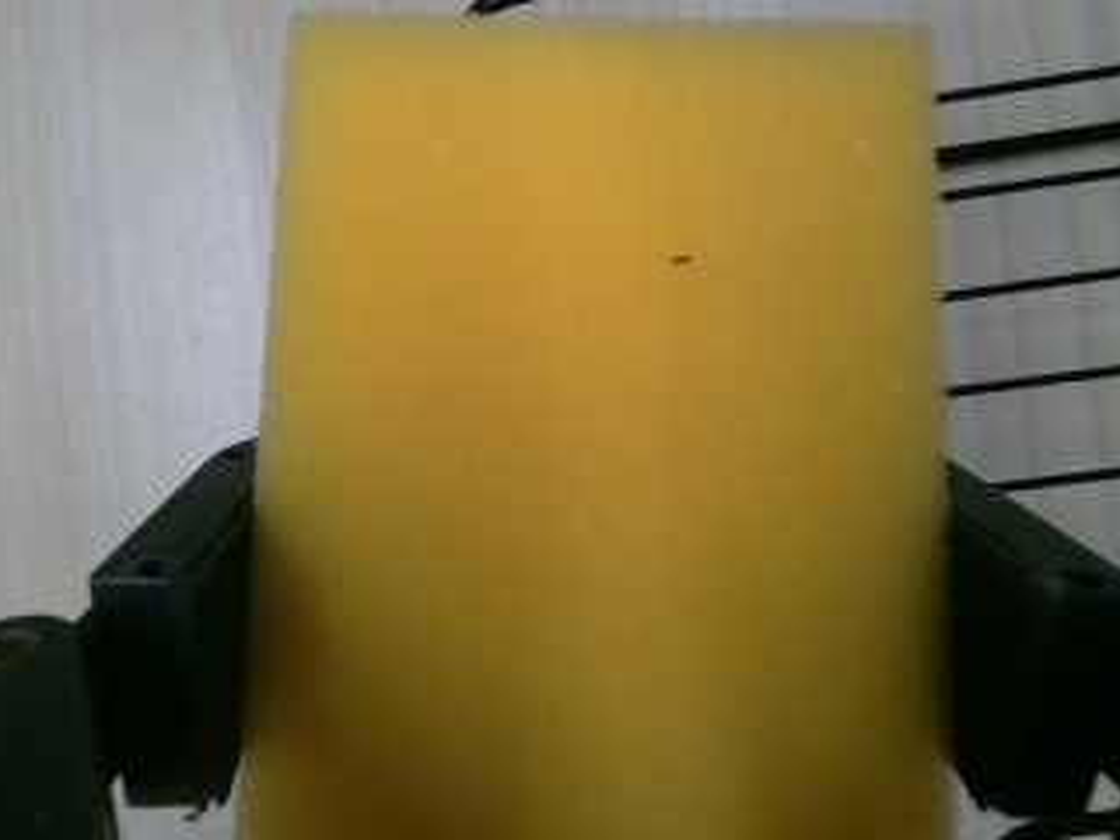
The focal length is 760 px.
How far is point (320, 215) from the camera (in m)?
0.076
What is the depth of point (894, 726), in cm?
7.7
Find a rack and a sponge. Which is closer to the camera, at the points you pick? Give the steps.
Rack: pixel (1086, 264), depth ≈ 16.5 cm
Sponge: pixel (596, 435), depth ≈ 7.7 cm
Comparison: 7.7 < 16.5
Answer: sponge
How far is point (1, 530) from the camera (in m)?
0.179
